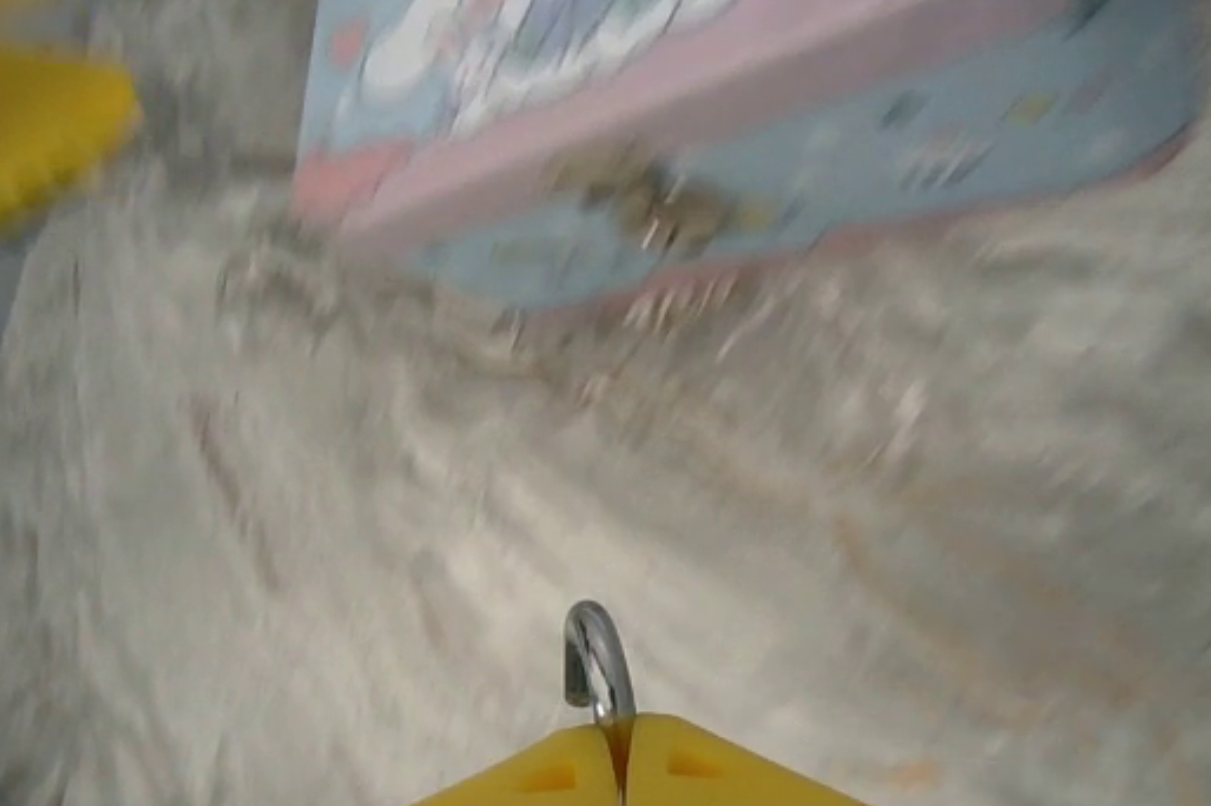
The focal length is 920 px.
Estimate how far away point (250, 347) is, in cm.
36.8
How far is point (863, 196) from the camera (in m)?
0.176
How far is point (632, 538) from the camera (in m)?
0.222
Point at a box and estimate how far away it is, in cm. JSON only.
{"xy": [609, 78], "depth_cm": 15.0}
